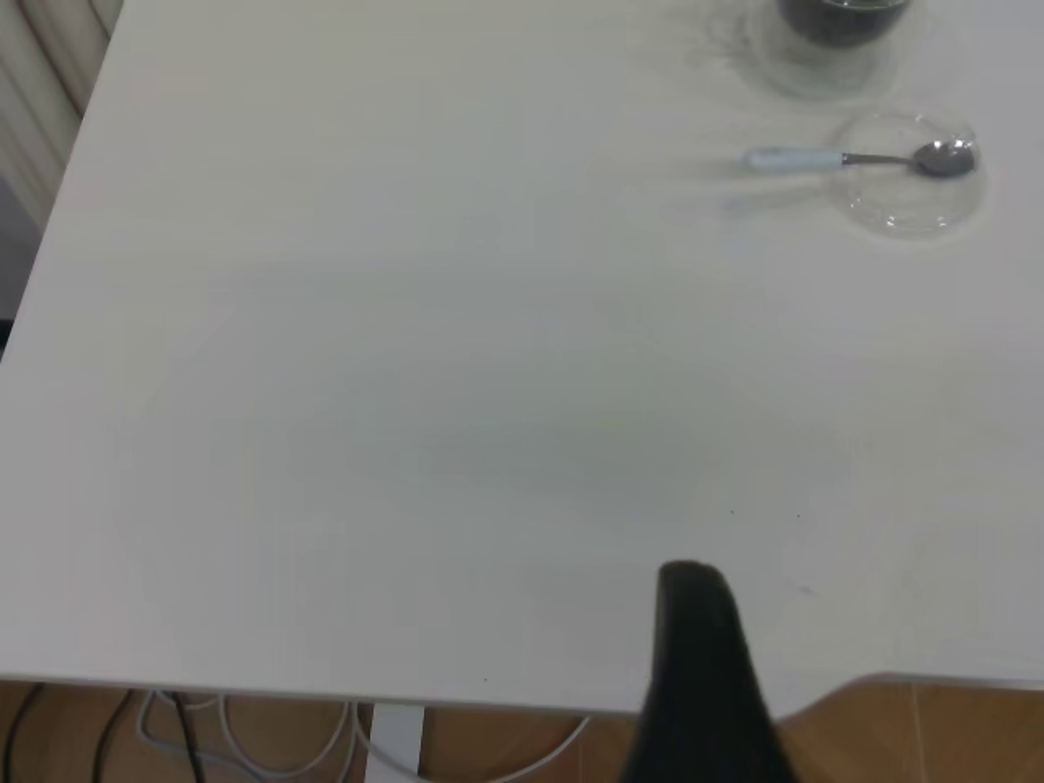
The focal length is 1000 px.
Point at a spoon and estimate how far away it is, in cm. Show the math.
Position in the image: (940, 159)
Endpoints: (749, 167), (974, 157)
Size in pixels = √((974 - 749)² + (167 - 157)²) = 225 px
Physical size ≈ 12.5 cm
Depth = focal length × physical size / size in pixels = 1000 × 12.5 / 225 = 55.6 cm
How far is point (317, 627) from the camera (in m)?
0.463
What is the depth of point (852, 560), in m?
0.472
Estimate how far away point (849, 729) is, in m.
1.020
